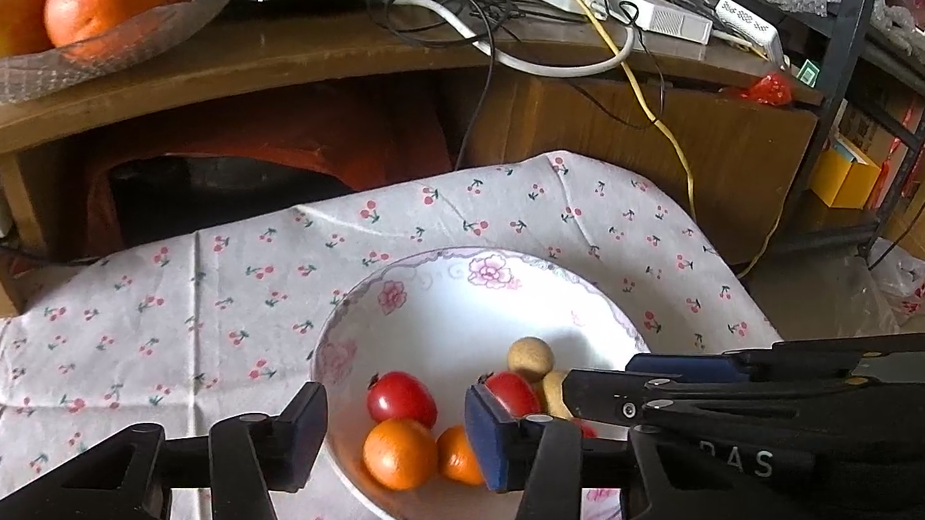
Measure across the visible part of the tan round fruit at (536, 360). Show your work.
Real size ≈ 2.7 cm
Opposite edges: (510, 346), (553, 370)
Apparent size = √((553 - 510)² + (370 - 346)²) = 49 px
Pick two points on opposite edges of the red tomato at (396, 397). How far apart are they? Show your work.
Real size ≈ 3.3 cm
Opposite edges: (366, 394), (434, 402)
Apparent size = √((434 - 366)² + (402 - 394)²) = 68 px
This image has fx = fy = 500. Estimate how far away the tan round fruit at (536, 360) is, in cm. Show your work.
Depth = focal length × real size / apparent size = 500 × 2.7 / 49 = 27.6 cm
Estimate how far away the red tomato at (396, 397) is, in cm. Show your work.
Depth = focal length × real size / apparent size = 500 × 3.3 / 68 = 24.3 cm
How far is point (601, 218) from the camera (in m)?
0.377
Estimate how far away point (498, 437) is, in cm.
10.7
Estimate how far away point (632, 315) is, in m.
0.315
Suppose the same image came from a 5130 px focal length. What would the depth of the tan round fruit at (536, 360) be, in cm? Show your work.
Depth = focal length × real size / apparent size = 5130 × 2.7 / 49 = 282.7 cm
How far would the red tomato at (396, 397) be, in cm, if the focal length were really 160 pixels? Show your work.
Depth = focal length × real size / apparent size = 160 × 3.3 / 68 = 7.8 cm
